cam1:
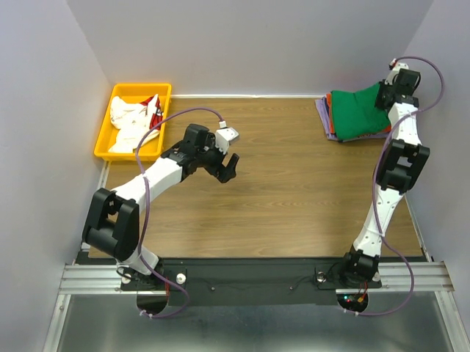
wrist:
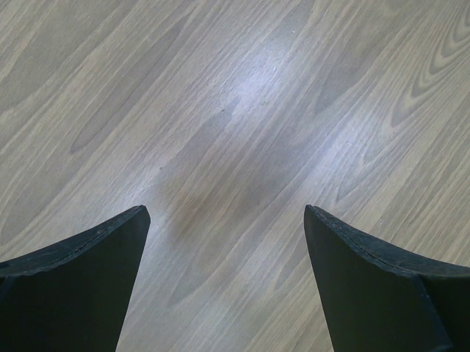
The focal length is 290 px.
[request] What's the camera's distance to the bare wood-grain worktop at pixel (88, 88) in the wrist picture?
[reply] 24.4 cm
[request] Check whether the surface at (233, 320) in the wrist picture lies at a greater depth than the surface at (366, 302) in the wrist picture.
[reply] Yes
